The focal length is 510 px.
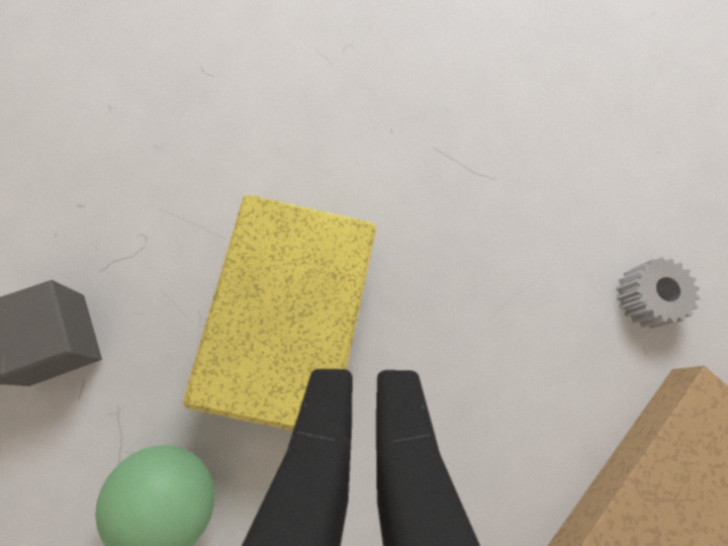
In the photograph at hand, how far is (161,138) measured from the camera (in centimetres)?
26.1

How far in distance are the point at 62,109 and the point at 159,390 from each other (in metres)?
0.153

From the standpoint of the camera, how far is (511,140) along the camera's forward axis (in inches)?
10.93

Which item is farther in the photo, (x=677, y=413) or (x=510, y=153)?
(x=510, y=153)

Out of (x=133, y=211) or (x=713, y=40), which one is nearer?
(x=133, y=211)

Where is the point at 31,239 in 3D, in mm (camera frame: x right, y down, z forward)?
(-158, -16, 242)

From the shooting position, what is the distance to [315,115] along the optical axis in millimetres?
271

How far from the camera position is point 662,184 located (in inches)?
10.97

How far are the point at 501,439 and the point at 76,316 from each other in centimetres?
19.7

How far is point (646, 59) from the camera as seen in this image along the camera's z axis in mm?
299

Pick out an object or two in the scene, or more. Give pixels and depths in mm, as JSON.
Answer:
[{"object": "sponge", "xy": [279, 310], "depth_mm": 207}, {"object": "ball", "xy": [156, 499], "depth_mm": 180}, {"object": "gear", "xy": [646, 297], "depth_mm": 242}, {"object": "cube", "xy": [44, 334], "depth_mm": 201}]

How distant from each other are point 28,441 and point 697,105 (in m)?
0.384

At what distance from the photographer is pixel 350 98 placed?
10.85 inches

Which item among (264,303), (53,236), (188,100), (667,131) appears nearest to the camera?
(264,303)

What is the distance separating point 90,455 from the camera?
220 mm

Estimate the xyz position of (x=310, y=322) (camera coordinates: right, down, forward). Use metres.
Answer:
(-0.022, 0.020, 0.207)

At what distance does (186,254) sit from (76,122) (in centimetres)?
9.1

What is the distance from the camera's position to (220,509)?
219mm
